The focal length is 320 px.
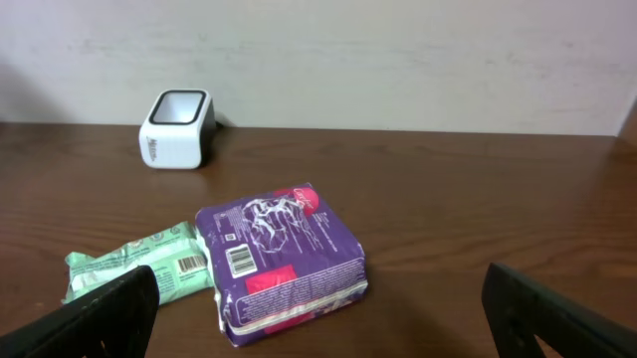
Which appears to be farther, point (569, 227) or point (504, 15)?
point (504, 15)

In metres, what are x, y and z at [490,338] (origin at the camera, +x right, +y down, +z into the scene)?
(0.138, 0.127, 0.252)

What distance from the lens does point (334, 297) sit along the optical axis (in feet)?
0.83

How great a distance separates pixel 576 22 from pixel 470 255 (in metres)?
0.44

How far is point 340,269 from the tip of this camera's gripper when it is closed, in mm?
152

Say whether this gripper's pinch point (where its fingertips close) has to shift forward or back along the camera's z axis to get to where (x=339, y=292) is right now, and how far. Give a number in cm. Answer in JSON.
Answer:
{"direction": "forward", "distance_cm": 16.0}

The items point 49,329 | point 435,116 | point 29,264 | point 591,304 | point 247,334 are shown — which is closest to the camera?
point 49,329

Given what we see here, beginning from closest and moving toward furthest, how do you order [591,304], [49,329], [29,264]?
[49,329] → [591,304] → [29,264]

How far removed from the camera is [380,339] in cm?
25.1

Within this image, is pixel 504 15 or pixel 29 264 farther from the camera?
pixel 504 15

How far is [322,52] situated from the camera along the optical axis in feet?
1.74

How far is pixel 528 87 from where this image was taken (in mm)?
547

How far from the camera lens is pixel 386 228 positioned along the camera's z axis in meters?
0.37

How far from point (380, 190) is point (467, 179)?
131 mm

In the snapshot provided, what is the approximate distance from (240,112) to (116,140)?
217 millimetres

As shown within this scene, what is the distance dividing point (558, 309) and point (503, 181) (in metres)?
0.43

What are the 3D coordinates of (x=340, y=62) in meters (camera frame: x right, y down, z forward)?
(0.042, -0.192, 0.536)

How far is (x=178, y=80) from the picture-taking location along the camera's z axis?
0.56 m

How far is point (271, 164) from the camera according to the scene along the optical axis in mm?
489

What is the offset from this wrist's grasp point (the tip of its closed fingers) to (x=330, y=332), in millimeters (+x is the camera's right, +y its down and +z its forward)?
(12, 89, 162)

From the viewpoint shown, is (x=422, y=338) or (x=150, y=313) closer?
(x=150, y=313)

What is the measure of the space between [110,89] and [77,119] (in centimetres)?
10.6

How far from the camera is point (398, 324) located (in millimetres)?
263

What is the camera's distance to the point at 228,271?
0.23m

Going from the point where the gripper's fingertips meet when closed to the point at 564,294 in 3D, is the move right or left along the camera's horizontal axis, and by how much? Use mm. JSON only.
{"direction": "right", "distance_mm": 223}

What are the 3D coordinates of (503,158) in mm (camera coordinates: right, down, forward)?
(295, -30, 506)

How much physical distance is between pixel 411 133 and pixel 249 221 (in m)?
0.41
